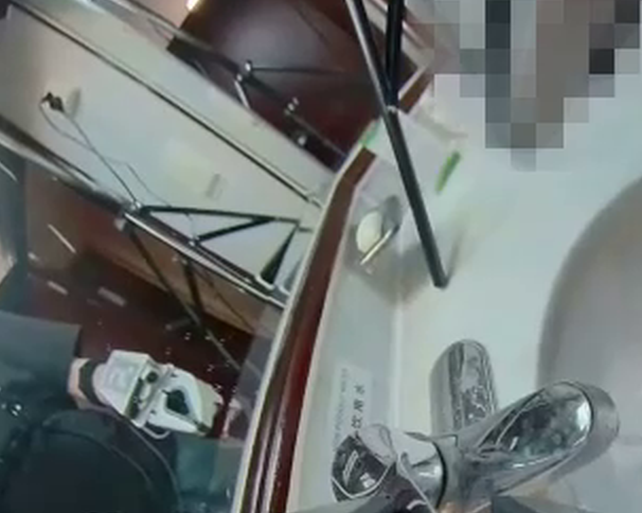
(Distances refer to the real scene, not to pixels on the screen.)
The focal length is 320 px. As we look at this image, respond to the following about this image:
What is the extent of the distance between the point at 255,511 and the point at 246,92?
2.680 ft

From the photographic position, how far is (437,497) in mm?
122

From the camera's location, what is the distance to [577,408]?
0.249 ft

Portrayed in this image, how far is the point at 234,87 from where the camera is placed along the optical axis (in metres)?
0.775

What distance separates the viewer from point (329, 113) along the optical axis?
778 millimetres

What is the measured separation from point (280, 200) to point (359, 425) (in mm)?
705

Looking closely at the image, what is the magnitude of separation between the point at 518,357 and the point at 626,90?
14.35 inches

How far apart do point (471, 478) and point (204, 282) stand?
0.712 meters

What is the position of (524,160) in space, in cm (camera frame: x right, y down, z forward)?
(24.4, -13.8, 35.6)

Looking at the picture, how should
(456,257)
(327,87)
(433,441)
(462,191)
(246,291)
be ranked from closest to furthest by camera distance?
(433,441) → (456,257) → (462,191) → (246,291) → (327,87)

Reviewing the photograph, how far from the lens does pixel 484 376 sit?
0.219 m

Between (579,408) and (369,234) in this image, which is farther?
(369,234)

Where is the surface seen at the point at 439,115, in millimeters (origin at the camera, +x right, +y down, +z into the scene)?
(194, -263, 551)

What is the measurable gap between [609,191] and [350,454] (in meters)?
0.301

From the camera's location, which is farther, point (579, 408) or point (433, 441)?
point (433, 441)

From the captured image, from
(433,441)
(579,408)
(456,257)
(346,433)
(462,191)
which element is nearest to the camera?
(579,408)

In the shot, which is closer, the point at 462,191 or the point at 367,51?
the point at 367,51

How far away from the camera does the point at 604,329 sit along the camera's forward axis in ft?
0.518

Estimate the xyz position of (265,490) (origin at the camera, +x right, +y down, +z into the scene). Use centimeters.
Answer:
(-5.0, 15.5, 19.3)

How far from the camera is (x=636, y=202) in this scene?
18.3cm

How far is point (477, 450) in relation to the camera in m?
0.115

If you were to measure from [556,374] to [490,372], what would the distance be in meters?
0.057

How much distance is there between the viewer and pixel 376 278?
1.350 ft
